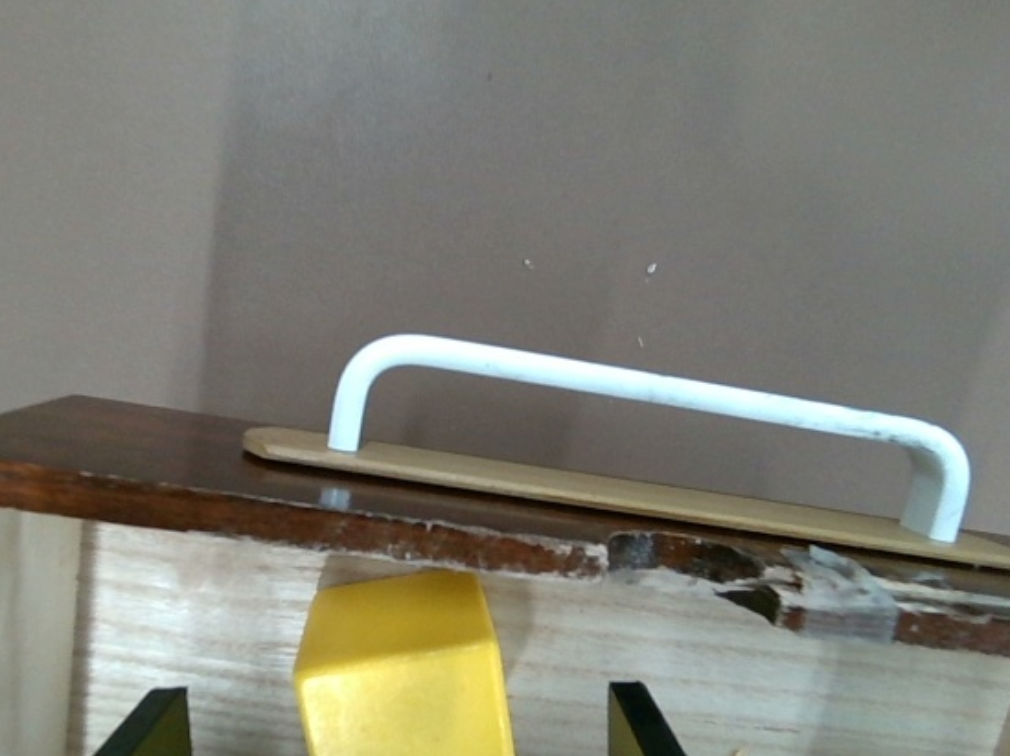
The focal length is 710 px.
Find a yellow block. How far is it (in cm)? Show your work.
Pixel: (398, 666)
Opposite edges: (303, 722), (504, 688)
Size in the image = √((504 - 303)² + (722 - 688)²) = 204 px
Physical size ≈ 4.8 cm
Distance = focal length × physical size / size in the image = 710 × 4.8 / 204 = 16.7 cm
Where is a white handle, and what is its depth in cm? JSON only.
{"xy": [939, 495], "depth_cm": 18.3}
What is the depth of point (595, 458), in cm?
33.0
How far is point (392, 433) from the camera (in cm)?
32.1
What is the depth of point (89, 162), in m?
0.286
